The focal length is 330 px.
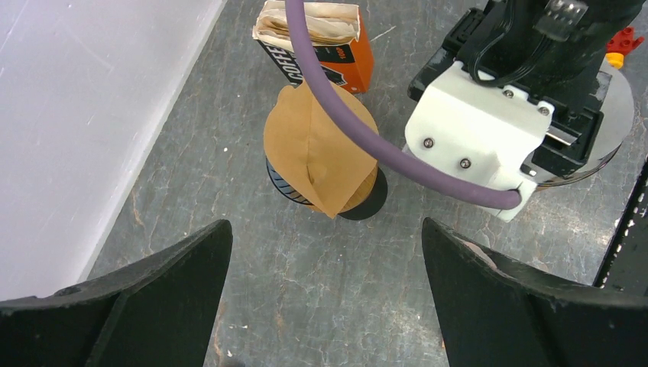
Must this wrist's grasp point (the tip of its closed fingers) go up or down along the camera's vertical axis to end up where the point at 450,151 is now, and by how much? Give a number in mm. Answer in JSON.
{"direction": "up", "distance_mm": 35}

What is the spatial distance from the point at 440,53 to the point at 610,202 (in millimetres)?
334

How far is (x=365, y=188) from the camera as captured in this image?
0.340m

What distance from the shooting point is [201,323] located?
11.3 cm

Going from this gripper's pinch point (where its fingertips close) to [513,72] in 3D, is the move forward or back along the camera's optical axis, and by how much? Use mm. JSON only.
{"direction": "forward", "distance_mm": 30}

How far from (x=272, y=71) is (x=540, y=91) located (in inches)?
18.32

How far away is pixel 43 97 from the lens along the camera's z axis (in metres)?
0.462

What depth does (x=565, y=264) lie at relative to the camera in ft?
1.314

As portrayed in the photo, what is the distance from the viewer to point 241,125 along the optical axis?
0.566m

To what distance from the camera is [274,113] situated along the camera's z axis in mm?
263

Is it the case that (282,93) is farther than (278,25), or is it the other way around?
(278,25)

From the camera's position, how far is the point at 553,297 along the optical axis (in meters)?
0.064

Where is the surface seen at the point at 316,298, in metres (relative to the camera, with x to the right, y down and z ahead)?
(-0.018, 0.165, 0.477)

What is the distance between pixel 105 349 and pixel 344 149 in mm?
255

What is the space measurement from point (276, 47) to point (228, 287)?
363 millimetres

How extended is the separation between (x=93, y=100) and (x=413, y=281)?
1.836 feet

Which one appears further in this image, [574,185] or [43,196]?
[43,196]

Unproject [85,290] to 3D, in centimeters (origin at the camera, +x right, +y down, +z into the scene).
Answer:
(-5.6, 2.4, 7.5)

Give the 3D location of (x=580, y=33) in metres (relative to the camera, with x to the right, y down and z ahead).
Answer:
(0.120, -0.073, 0.157)

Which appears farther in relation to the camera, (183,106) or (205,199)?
(183,106)

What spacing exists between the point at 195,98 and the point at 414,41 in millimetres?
395

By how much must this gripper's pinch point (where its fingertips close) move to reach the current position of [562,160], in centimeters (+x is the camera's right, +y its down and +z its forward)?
(13.2, -3.2, 3.4)

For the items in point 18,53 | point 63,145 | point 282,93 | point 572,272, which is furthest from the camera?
point 63,145

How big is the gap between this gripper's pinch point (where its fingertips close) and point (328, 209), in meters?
0.120

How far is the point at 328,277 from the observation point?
478 millimetres

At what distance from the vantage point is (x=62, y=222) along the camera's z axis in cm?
55.0

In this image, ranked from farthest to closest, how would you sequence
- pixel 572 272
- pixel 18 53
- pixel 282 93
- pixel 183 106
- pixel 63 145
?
1. pixel 183 106
2. pixel 63 145
3. pixel 18 53
4. pixel 572 272
5. pixel 282 93
